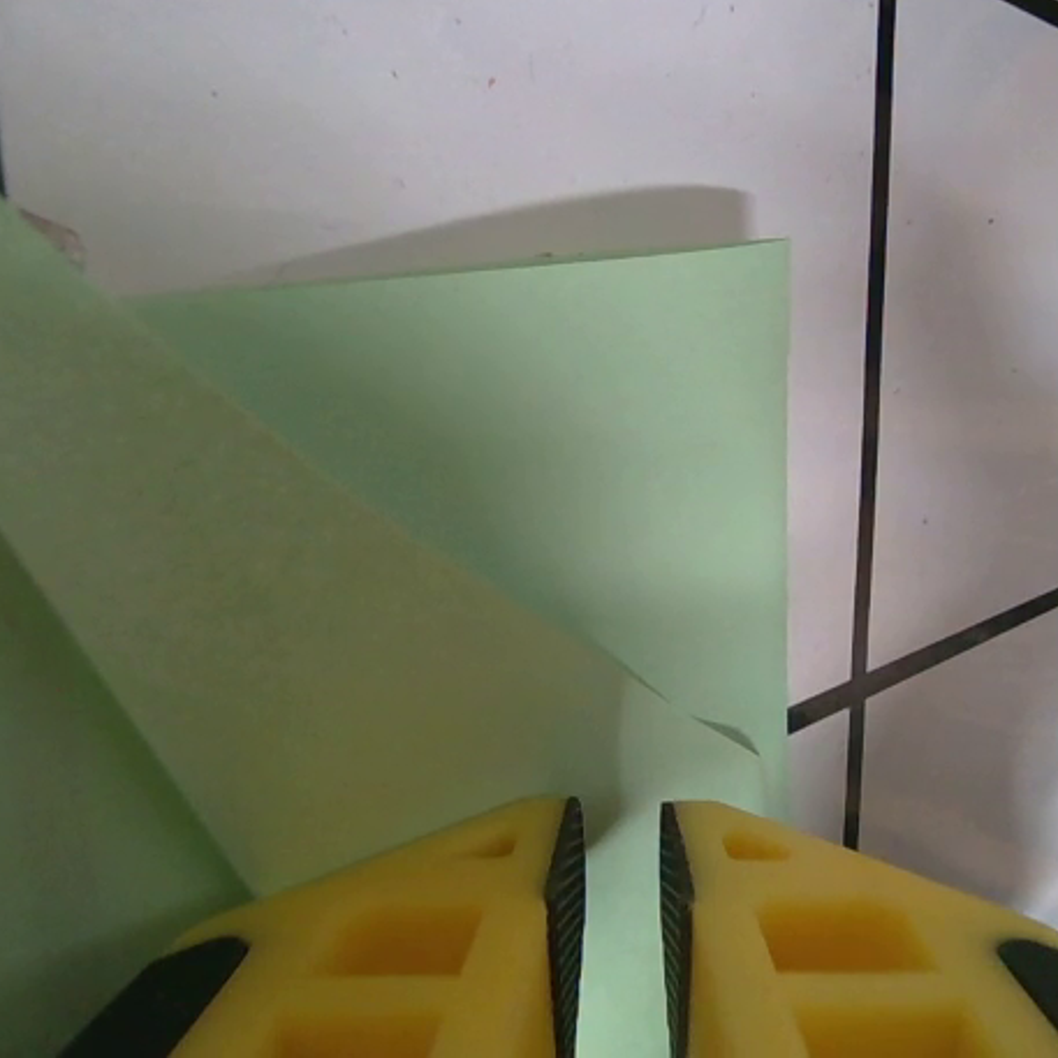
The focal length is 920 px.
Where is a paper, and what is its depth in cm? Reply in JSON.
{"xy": [336, 693], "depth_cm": 7.6}
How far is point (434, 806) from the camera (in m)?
0.08
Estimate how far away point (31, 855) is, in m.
0.06
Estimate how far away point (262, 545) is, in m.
0.07
